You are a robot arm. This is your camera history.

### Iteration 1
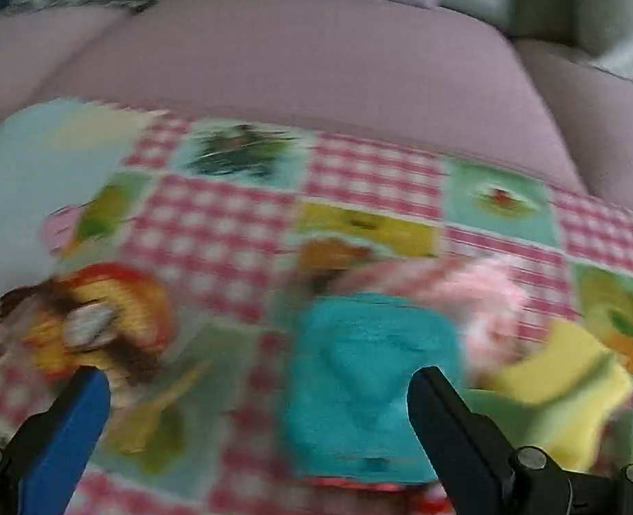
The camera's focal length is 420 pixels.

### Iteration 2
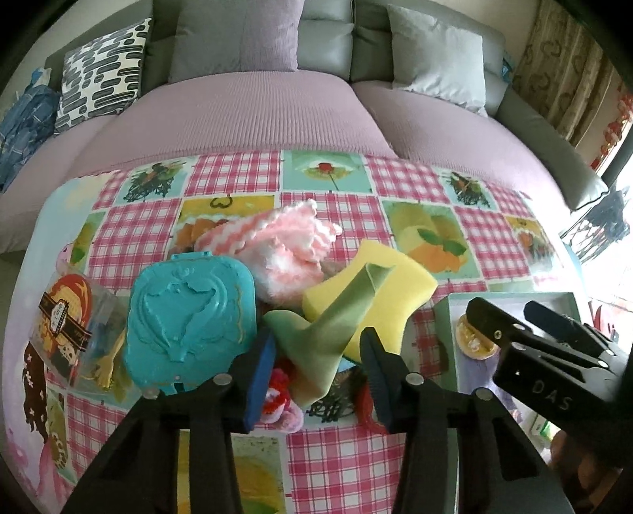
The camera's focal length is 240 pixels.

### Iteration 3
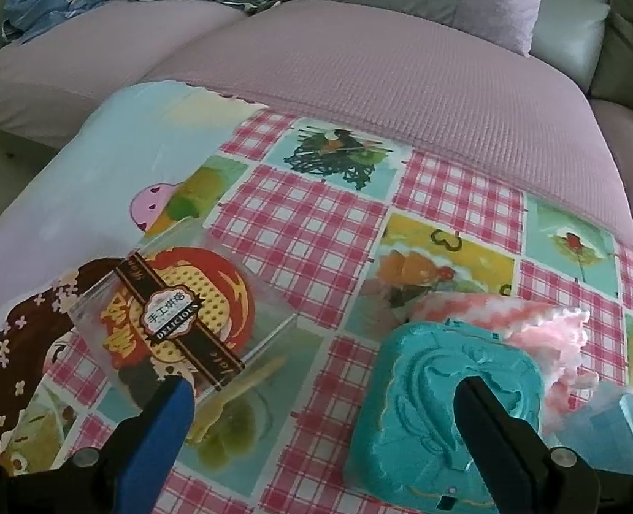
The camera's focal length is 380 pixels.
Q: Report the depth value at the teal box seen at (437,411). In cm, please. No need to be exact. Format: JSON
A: {"value_cm": 13}
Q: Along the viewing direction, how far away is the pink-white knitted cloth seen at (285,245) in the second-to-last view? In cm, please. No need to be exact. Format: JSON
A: {"value_cm": 18}
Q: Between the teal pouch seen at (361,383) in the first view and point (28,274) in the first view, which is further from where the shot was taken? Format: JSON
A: {"value": "point (28,274) in the first view"}
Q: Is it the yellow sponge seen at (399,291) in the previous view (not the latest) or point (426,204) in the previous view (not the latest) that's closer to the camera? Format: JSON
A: {"value": "yellow sponge seen at (399,291) in the previous view (not the latest)"}
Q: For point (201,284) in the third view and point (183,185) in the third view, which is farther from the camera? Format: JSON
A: {"value": "point (183,185) in the third view"}
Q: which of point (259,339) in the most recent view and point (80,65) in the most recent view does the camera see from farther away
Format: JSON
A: {"value": "point (80,65) in the most recent view"}
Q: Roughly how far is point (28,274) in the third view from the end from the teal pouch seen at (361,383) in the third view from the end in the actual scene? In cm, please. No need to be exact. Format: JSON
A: {"value_cm": 27}
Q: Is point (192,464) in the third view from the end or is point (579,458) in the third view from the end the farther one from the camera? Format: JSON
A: {"value": "point (192,464) in the third view from the end"}
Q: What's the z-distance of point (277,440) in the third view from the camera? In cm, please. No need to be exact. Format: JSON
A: {"value_cm": 20}
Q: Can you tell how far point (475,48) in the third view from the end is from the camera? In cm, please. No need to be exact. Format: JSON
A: {"value_cm": 61}
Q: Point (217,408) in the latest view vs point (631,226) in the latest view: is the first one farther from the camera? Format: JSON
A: {"value": false}
